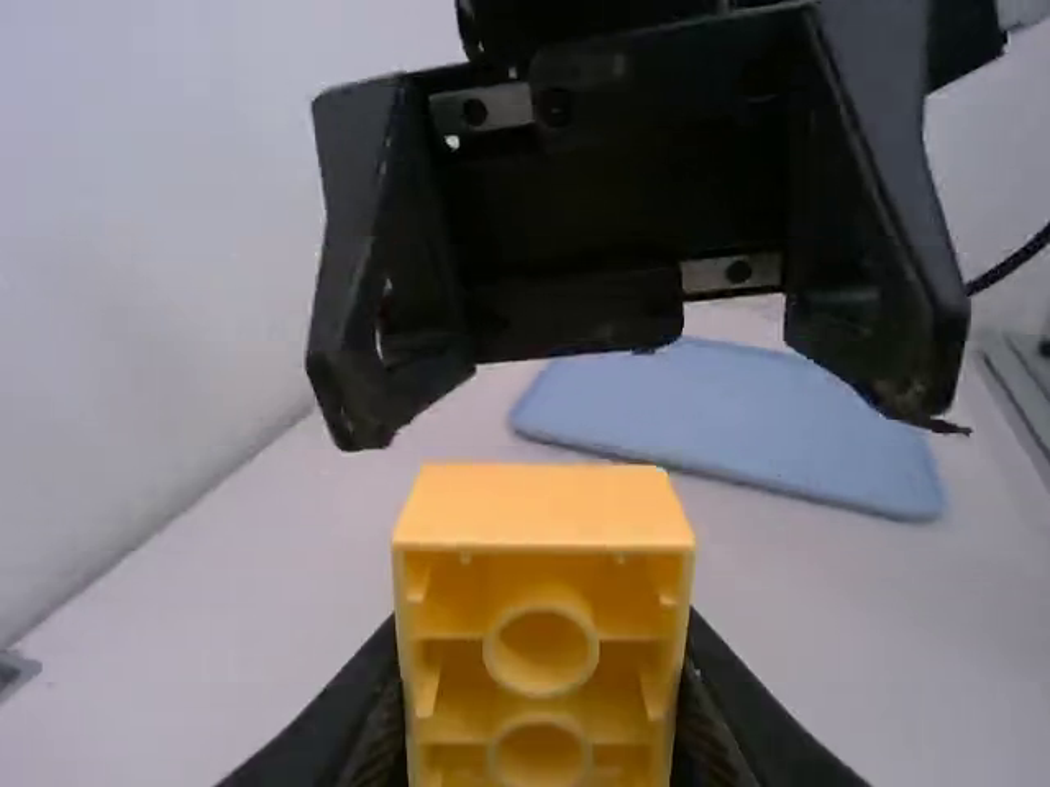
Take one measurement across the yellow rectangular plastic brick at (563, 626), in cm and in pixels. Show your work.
Real size ≈ 3.1 cm
Edges: (397, 626), (686, 626)
Size in pixels = 686 - 397 = 289 px
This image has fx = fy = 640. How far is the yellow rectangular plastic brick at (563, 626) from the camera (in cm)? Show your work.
Depth = focal length · real size / size in pixels = 640 · 3.1 / 289 = 6.9 cm
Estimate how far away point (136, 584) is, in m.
0.44
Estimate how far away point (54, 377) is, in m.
0.41
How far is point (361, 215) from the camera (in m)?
0.10
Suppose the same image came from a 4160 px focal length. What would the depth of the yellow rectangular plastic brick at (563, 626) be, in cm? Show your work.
Depth = focal length · real size / size in pixels = 4160 · 3.1 / 289 = 44.6 cm
